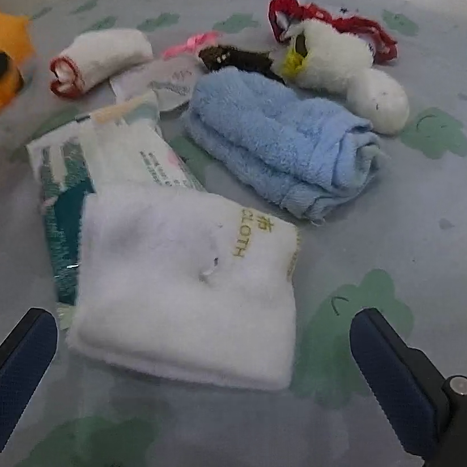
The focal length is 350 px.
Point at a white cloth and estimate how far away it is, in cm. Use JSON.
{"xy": [184, 276], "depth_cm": 11.9}
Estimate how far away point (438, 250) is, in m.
0.141
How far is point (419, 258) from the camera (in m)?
0.141
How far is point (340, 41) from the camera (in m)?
0.203
